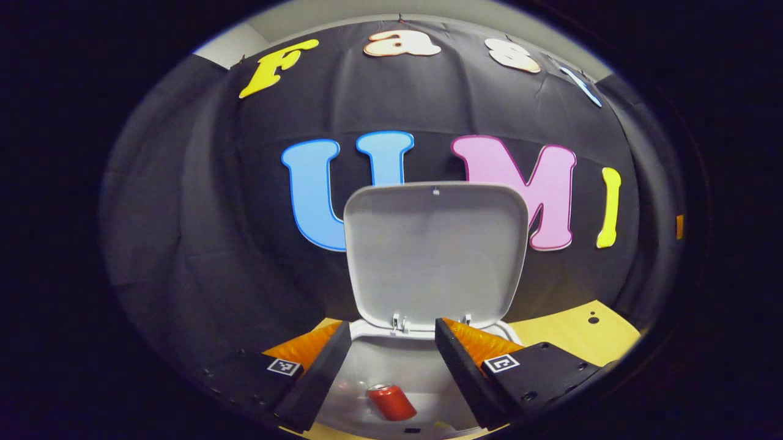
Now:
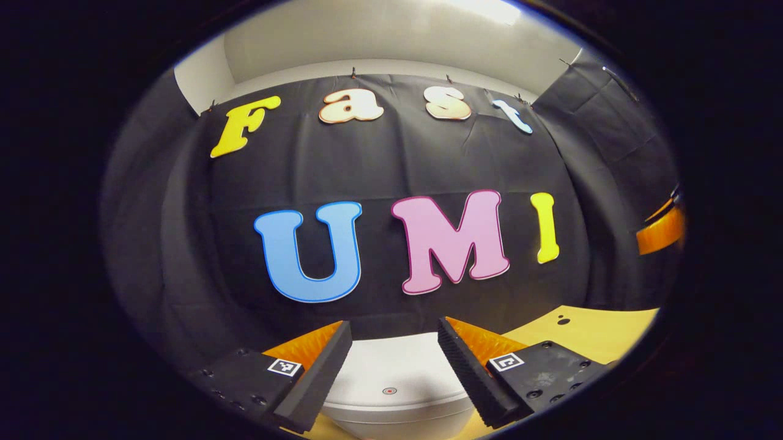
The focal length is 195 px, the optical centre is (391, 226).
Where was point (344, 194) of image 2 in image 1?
[392, 123]
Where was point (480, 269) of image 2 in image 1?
[542, 238]
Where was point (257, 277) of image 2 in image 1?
[281, 218]
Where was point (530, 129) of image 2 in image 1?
[599, 103]
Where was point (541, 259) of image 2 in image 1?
[599, 242]
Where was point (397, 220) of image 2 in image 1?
[457, 159]
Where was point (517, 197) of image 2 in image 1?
[590, 165]
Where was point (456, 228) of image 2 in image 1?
[526, 182]
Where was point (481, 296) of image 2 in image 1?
[533, 271]
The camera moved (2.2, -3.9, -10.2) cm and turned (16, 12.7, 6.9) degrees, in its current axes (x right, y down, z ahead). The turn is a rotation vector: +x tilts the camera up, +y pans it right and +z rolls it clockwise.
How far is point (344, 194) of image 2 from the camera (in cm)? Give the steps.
In image 1: (392, 123)
Lens distortion: too large to triangulate
Depth by eye ≈ 53.4 cm
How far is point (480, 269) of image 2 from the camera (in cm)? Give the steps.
In image 1: (542, 238)
Lens distortion: too large to triangulate
Depth by eye ≈ 54.1 cm
